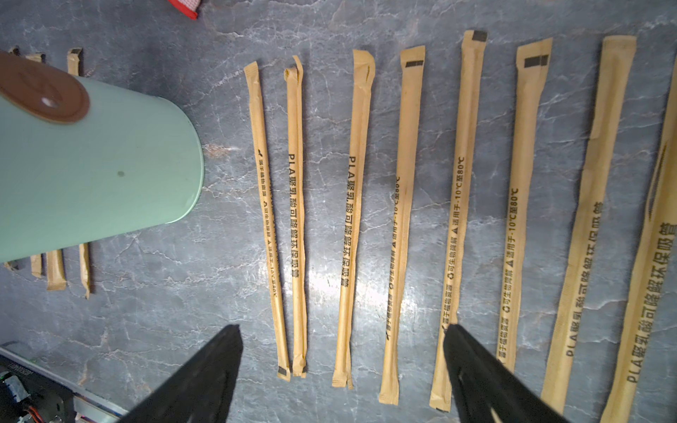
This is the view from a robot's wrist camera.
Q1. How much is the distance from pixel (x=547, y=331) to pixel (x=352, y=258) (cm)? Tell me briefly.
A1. A string stretched from pixel (x=547, y=331) to pixel (x=352, y=258) would measure 13.1 centimetres.

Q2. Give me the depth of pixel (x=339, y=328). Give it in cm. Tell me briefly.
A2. Pixel (x=339, y=328) lies at roughly 18.4 centimetres from the camera.

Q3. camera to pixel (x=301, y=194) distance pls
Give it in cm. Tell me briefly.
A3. In camera coordinates, pixel (x=301, y=194) has a depth of 17.7 centimetres.

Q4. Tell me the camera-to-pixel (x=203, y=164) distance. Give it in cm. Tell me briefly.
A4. Seen from the camera, pixel (x=203, y=164) lies at a depth of 20.1 centimetres.

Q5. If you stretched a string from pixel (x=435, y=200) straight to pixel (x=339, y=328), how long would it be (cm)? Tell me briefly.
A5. The straight-line distance between pixel (x=435, y=200) and pixel (x=339, y=328) is 11.6 centimetres.

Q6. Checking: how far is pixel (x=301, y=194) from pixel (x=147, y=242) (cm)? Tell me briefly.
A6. Taking depth into account, pixel (x=301, y=194) and pixel (x=147, y=242) are 17.4 centimetres apart.

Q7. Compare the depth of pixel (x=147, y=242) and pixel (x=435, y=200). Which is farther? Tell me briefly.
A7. Of pixel (x=147, y=242) and pixel (x=435, y=200), the one with the larger depth is pixel (x=147, y=242).

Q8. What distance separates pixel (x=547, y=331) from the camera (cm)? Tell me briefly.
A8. Pixel (x=547, y=331) lies at roughly 15.1 centimetres from the camera.

